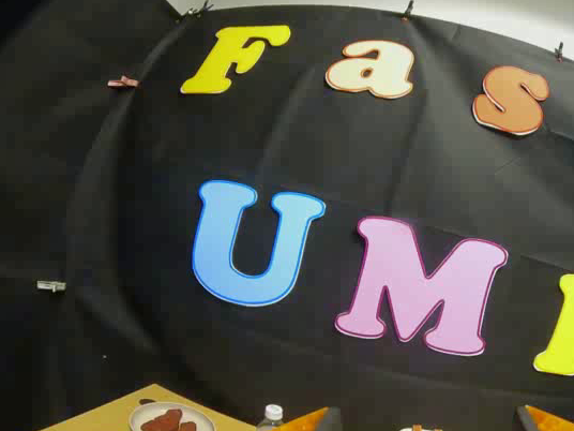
How far does the camera sit from the spot at x=263, y=186 (centimeters)? Leave out the unit. 82.9
How far does the camera sit from the spot at x=371, y=341 (centimeters)? Leave out the unit. 68.9
How far does the camera sit from the spot at x=360, y=186 (centimeters)? Leave out the unit. 77.1
